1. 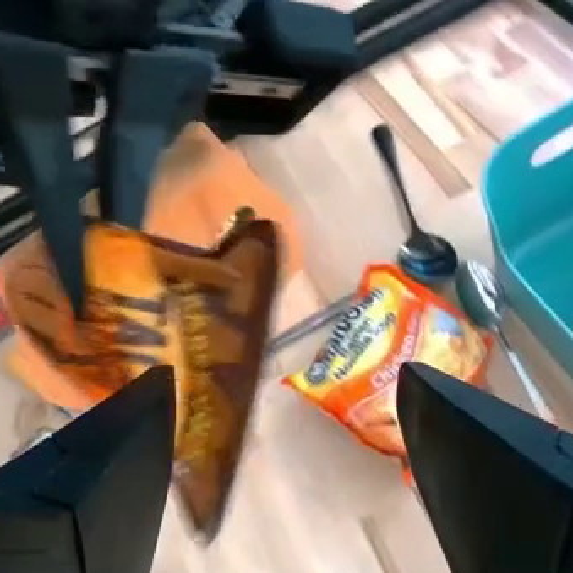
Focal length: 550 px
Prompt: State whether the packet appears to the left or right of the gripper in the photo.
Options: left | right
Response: right

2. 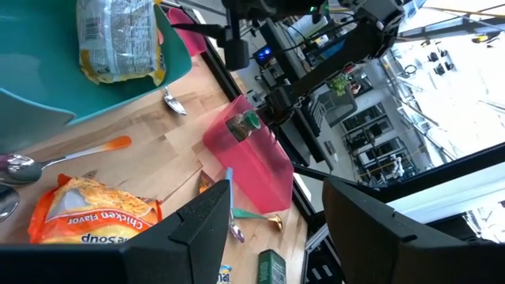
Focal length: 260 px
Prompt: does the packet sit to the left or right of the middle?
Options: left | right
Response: left

